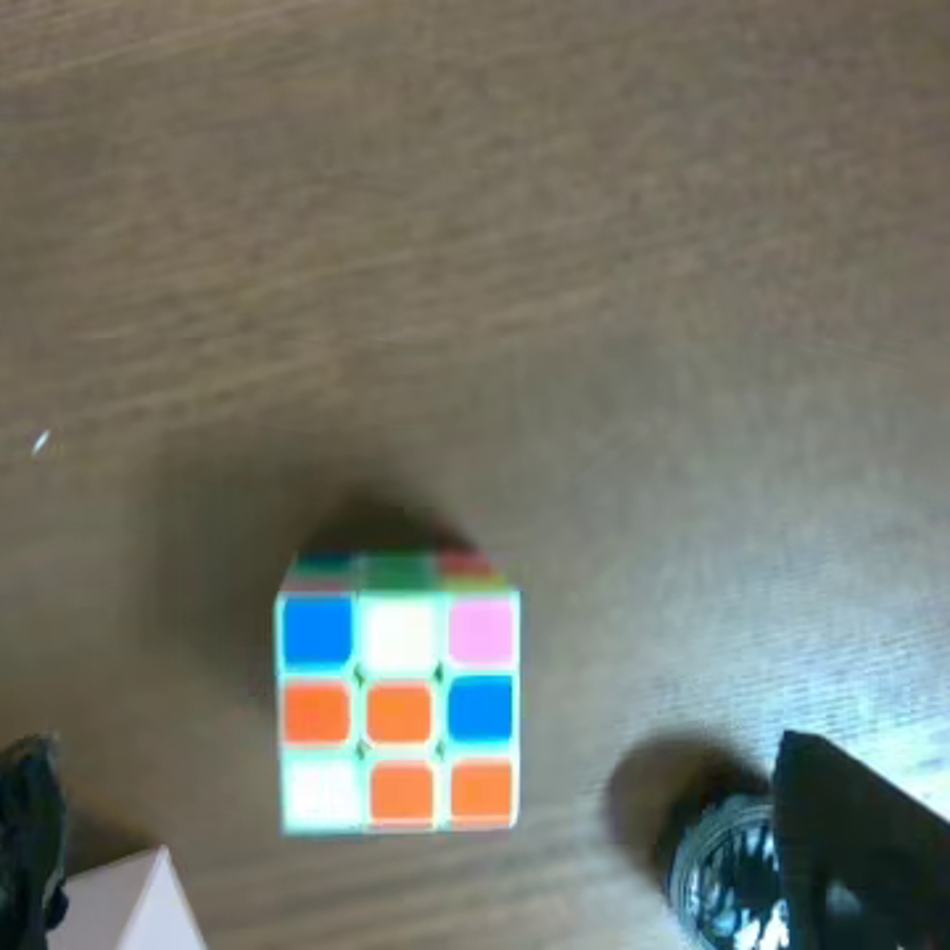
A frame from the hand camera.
Can you confirm the jaws are lined up with the multicoloured puzzle cube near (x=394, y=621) to within 30 mm? -> No.
Ignoring left-right and up-down, how far ahead of the fingers along the tool axis is the multicoloured puzzle cube? -> 93 mm.
